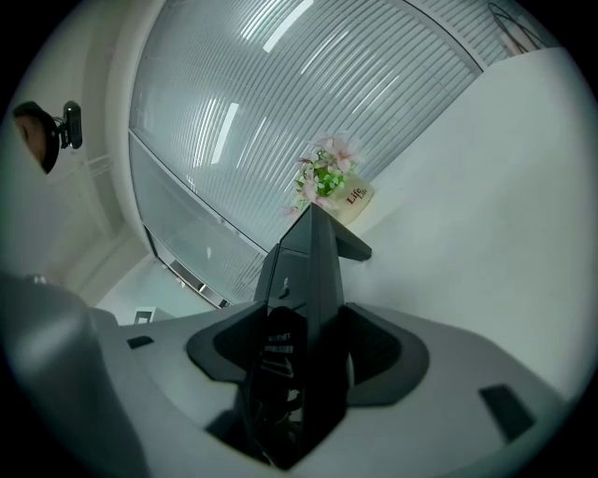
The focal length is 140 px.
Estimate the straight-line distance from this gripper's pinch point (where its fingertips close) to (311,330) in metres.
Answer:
0.032

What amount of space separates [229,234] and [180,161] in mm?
453

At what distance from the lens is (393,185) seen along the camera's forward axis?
0.797ft

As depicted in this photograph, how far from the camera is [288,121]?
0.355 metres

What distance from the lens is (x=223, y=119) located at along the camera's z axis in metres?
0.383

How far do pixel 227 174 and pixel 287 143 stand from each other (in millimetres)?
284

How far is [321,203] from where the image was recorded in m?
0.256

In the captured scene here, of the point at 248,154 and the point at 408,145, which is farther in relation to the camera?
the point at 248,154

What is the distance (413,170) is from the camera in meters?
0.210

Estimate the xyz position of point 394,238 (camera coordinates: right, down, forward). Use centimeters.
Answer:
(10.6, 0.5, 15.3)

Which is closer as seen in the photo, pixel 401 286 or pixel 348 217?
pixel 401 286

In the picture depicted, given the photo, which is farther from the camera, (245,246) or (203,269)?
(203,269)

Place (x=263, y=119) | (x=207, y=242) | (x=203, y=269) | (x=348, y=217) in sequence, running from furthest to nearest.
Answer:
(x=203, y=269), (x=207, y=242), (x=263, y=119), (x=348, y=217)

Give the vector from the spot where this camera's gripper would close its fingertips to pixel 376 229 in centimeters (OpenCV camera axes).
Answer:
(11.3, -6.0, 9.4)

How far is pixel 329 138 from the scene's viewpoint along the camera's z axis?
0.725 feet

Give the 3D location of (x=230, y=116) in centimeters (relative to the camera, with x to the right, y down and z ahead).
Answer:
(-26.0, -40.8, 37.1)

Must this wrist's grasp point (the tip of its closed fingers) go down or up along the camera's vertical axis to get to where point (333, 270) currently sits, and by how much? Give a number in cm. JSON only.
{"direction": "up", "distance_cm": 2.5}

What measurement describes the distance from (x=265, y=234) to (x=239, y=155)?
0.340m

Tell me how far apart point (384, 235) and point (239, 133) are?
53.5cm

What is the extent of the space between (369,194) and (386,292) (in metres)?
0.228

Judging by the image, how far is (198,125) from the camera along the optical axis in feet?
1.337

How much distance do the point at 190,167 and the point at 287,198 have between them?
0.517 meters

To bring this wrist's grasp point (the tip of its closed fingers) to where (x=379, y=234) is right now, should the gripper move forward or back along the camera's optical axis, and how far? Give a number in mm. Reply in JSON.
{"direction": "forward", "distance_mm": 77}

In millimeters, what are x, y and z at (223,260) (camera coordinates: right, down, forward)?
(-532, 169, 840)

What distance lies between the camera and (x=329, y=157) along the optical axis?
0.742 feet

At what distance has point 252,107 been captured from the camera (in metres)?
0.346

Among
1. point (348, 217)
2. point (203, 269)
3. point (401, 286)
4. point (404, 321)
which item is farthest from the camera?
point (203, 269)
